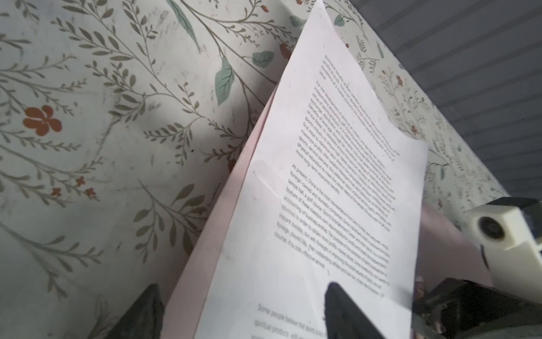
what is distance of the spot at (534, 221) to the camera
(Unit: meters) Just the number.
0.252
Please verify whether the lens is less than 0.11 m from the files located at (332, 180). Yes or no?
no
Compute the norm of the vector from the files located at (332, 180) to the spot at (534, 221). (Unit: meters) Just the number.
0.185
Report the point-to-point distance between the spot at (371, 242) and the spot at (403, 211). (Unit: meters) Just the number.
0.071
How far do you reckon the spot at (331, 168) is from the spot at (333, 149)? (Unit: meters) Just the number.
0.015
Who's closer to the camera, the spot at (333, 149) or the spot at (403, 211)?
spot at (333, 149)
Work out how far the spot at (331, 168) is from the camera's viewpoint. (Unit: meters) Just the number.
0.215
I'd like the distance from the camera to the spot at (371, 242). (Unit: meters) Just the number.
0.239
